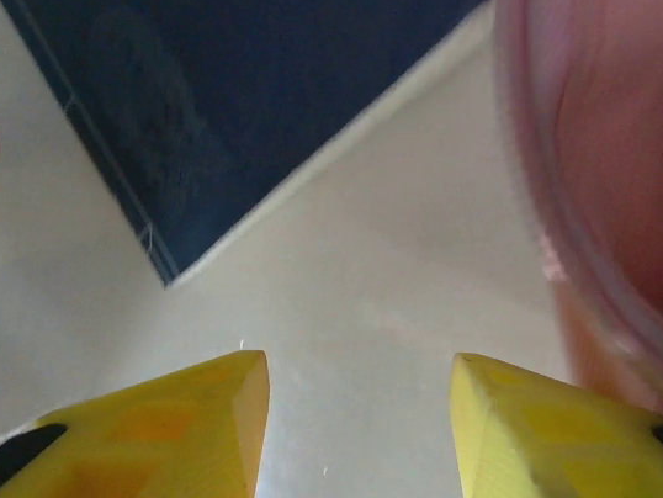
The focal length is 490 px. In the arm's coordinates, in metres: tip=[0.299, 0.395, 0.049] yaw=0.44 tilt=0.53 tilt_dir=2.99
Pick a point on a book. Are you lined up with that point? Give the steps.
Book: at (210, 54)
Going straight down, the gripper lands at: (416, 315)
Gap right in the image ≈ -0.057 m
Gap up in the image ≈ 0.066 m
Image right, in the arm's axes = (cos(yaw), sin(yaw)) = (cos(0.44), sin(0.44)) = (0.905, 0.426)
Image up, in the arm's axes = (-sin(yaw), cos(yaw)) = (-0.426, 0.905)
Move = gap right × image right + gap up × image up = -0.057 × (0.905, 0.426) + 0.066 × (-0.426, 0.905) = (-0.080, 0.035) m
Goal = tip + move = (0.299, 0.395) + (-0.080, 0.035) = (0.219, 0.430) m
Length of the move = √((-0.080)² + 0.035²) = 0.087 m
Lined up (within 0.02 m)? 0.087 ≥ 0.02, so no
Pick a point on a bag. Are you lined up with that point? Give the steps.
Bag: at (629, 128)
Going straight down, the gripper lands at: (416, 315)
Gap right in the image ≈ 0.042 m
Gap up in the image ≈ 0.048 m
Image right, in the arm's axes = (cos(yaw), sin(yaw)) = (cos(0.44), sin(0.44)) = (0.905, 0.426)
Image up, in the arm's axes = (-sin(yaw), cos(yaw)) = (-0.426, 0.905)
Move = gap right × image right + gap up × image up = 0.042 × (0.905, 0.426) + 0.048 × (-0.426, 0.905) = (0.018, 0.061) m
Goal = tip + move = (0.299, 0.395) + (0.018, 0.061) = (0.317, 0.456) m
Length of the move = √(0.018² + 0.061²) = 0.064 m
Lined up (within 0.02 m)? 0.064 ≥ 0.02, so no
